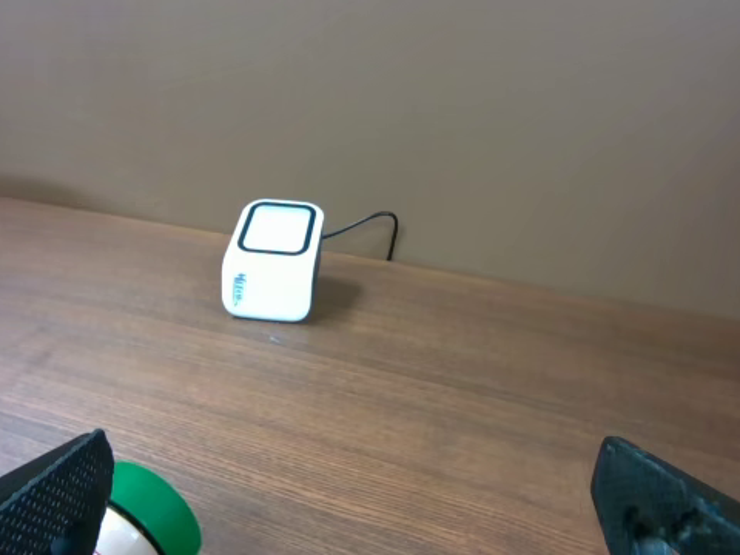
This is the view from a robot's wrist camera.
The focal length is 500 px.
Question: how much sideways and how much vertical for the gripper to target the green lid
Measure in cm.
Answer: That's 9.5 cm left and 11.7 cm down.

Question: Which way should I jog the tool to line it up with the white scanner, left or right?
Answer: Left, that's it.

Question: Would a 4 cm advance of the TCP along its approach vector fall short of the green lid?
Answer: Yes.

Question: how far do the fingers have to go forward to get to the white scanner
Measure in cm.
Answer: 36.8 cm ahead.

